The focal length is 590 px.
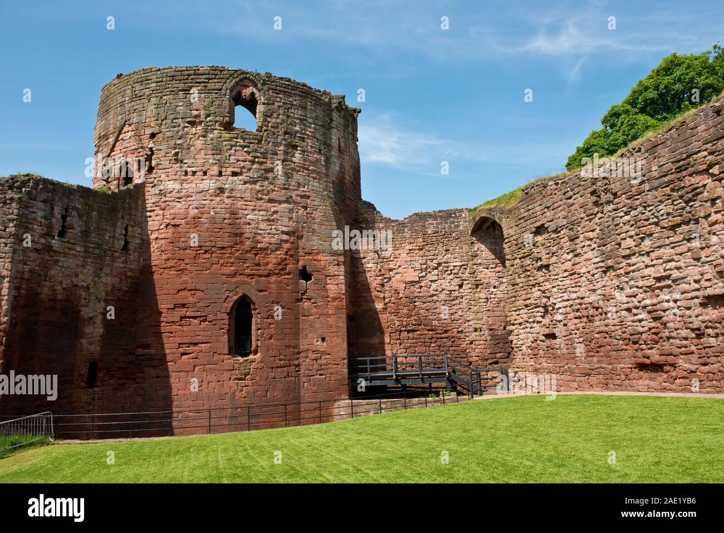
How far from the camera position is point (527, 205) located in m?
19.8

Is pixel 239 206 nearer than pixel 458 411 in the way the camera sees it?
No

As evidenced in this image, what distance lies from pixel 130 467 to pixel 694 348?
11831 millimetres

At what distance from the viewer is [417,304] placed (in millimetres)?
22000

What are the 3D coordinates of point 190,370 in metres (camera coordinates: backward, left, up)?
(-16.59, 4.85, -2.94)

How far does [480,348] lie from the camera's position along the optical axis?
21484mm

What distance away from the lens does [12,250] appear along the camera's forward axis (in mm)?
14258

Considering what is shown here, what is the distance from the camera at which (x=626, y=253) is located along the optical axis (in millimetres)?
15047

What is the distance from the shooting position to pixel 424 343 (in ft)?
70.9

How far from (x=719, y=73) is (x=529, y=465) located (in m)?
27.6

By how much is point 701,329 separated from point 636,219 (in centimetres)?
326

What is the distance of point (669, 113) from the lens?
2898 cm

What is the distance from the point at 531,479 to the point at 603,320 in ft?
32.1

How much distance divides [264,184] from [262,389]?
20.7 ft

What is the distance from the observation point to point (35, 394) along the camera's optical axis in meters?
14.3

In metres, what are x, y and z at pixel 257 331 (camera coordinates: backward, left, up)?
(-17.33, 3.09, -1.93)

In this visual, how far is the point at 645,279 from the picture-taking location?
47.2ft

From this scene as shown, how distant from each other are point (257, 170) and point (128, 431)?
848cm

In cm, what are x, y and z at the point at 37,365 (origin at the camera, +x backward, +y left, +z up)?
(-1444, 800, -244)
